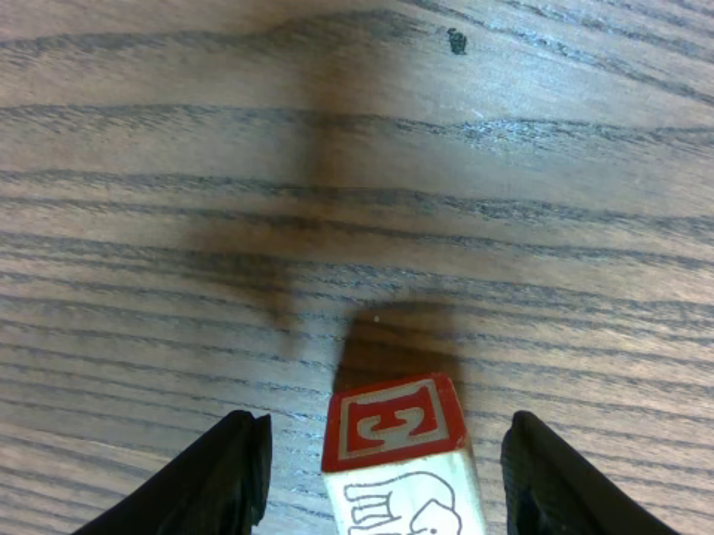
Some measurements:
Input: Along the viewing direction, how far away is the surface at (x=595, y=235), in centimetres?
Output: roughly 10.8 centimetres
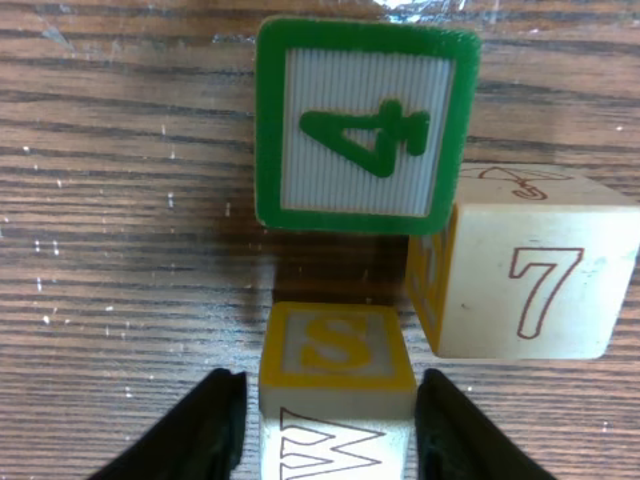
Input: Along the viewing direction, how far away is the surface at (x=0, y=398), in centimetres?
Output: roughly 11.7 centimetres
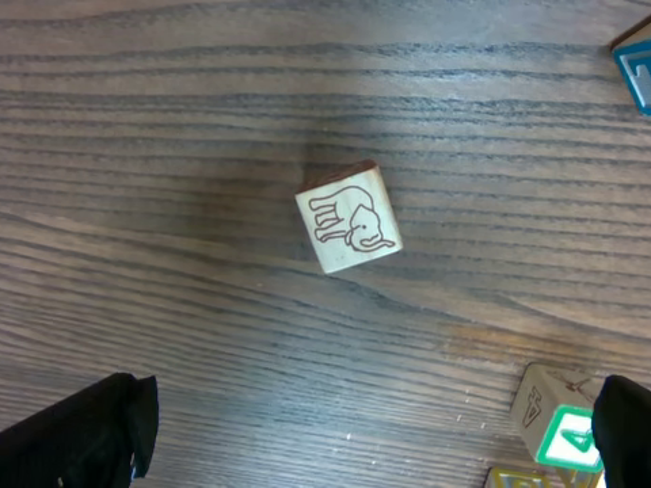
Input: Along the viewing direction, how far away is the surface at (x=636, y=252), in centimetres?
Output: roughly 17.9 centimetres
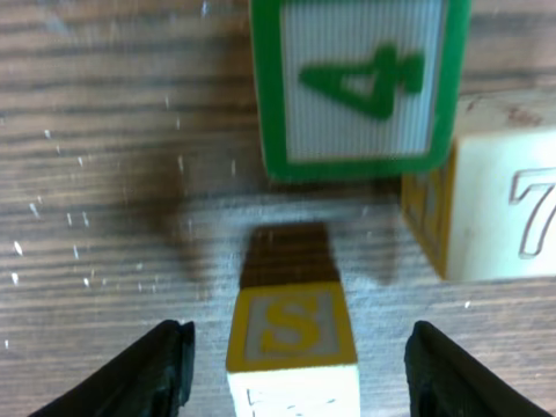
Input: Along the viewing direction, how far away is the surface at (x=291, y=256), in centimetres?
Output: roughly 10.4 centimetres
